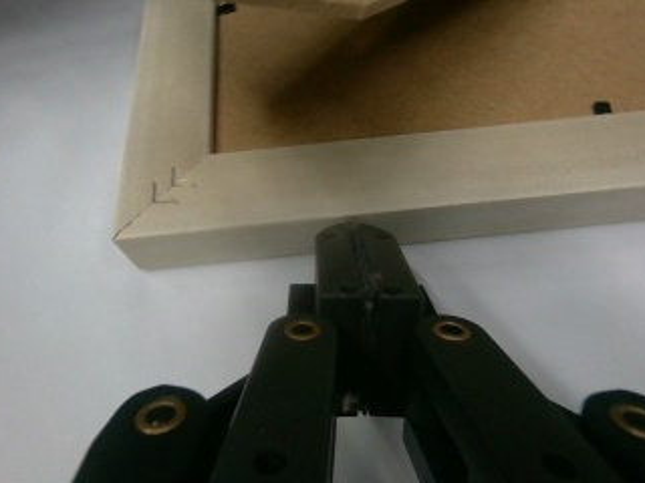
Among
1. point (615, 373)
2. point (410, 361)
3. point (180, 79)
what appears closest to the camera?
point (410, 361)

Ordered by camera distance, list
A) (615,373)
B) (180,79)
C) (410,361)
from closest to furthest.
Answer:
(410,361) < (615,373) < (180,79)

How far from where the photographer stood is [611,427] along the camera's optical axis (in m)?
0.06

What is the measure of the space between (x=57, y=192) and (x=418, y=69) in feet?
0.47

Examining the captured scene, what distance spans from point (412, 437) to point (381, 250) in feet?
0.12

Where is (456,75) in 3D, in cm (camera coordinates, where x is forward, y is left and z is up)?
(17.2, -5.2, 6.5)

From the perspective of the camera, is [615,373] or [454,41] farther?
[454,41]

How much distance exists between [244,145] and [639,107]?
0.473 feet

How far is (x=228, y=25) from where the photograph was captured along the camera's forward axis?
0.19 metres

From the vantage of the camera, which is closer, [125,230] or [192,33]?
[125,230]

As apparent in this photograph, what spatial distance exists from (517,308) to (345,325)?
0.08m

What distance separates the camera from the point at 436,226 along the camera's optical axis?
11.9 cm

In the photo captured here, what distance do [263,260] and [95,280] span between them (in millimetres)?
56

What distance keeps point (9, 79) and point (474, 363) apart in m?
0.21

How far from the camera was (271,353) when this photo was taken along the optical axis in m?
0.07

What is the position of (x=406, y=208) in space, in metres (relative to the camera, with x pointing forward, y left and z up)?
(0.108, -0.020, 0.008)

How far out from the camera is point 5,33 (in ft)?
0.64

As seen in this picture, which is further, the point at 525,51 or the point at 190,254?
the point at 525,51

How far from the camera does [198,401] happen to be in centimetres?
6.0

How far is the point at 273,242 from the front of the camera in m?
0.12

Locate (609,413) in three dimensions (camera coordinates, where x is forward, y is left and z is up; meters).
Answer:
(0.057, -0.037, -0.022)

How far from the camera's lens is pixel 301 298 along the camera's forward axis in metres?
0.09

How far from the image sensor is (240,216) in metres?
0.12
